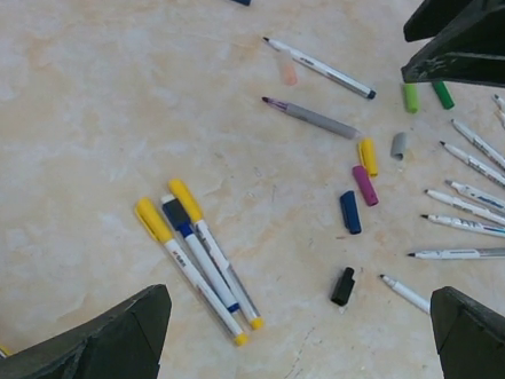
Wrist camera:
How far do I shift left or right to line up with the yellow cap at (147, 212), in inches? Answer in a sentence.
The TCP must translate sideways to align with the yellow cap at (147, 212), by 4.8 in to the left.
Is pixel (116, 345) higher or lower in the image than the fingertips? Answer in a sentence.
Pixel (116, 345) is lower in the image.
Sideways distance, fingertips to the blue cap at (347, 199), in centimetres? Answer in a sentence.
I need to move sideways to line up with the blue cap at (347, 199), and the move is 4.3 cm to the right.
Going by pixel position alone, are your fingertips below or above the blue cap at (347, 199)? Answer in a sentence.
In the picture, the fingertips are below the blue cap at (347, 199).
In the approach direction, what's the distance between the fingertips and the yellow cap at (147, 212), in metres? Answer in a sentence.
Along the gripper's pointing direction, the yellow cap at (147, 212) lies ahead of the fingertips by 0.163 m.
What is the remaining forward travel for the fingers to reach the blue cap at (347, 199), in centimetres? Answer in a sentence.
Ignoring sideways offset, the blue cap at (347, 199) is ahead of the fingertips along the tool axis by 22.2 cm.
